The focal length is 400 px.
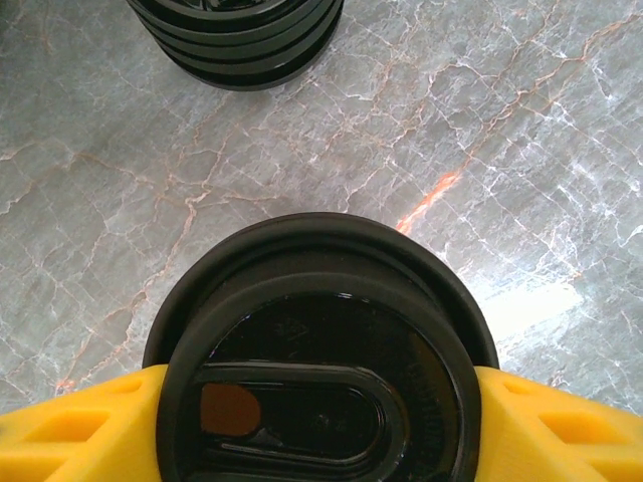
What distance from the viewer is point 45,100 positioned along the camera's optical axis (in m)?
0.200

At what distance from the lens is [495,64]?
0.628 feet

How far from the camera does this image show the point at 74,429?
0.234 ft

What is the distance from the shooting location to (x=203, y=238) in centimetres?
20.5

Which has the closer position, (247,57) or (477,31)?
(247,57)

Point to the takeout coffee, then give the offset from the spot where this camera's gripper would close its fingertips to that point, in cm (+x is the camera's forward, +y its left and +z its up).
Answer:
(322,351), offset (-1.2, 0.0, 1.2)

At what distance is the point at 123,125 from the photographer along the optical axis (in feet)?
0.655

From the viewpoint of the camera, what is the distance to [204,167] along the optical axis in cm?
20.1

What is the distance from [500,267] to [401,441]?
0.144 metres

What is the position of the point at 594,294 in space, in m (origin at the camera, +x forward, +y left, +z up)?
(0.202, -0.144, -0.027)

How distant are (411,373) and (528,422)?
0.073 ft

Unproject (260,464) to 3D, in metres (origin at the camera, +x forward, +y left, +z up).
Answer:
(0.086, 0.012, -0.049)

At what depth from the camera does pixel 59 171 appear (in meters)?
0.203

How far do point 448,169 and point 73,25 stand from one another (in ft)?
0.657

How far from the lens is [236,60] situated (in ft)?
0.496

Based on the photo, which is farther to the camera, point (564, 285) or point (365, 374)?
point (564, 285)

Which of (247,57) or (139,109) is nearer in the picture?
(247,57)

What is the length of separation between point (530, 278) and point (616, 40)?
0.121 metres
